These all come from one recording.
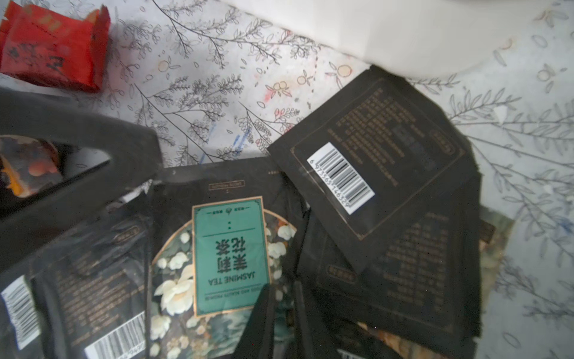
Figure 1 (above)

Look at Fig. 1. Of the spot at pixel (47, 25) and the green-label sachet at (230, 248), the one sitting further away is the spot at pixel (47, 25).
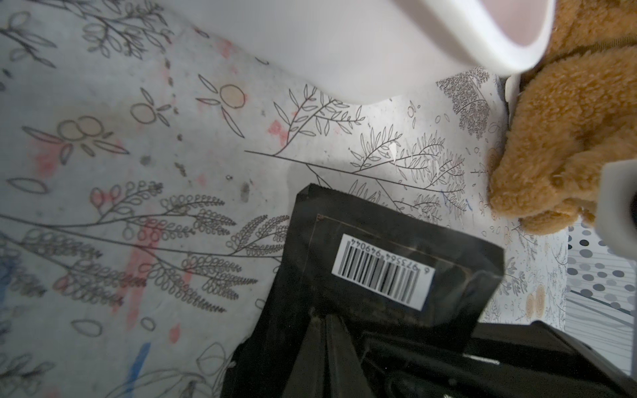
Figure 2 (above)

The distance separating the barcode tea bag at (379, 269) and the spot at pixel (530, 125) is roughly 20.3 centimetres.
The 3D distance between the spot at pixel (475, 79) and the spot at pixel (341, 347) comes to 21.7 centimetres.
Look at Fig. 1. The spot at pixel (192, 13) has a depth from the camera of 15.9 centimetres.
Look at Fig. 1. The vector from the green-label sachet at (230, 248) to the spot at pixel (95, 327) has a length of 8.9 centimetres.
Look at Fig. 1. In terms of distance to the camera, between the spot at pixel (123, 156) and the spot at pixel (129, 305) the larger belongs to the spot at pixel (129, 305).
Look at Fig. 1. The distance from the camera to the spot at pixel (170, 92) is 15.1 centimetres.
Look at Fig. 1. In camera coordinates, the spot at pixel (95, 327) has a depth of 11.1 centimetres.
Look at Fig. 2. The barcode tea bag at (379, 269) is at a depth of 8.3 centimetres.
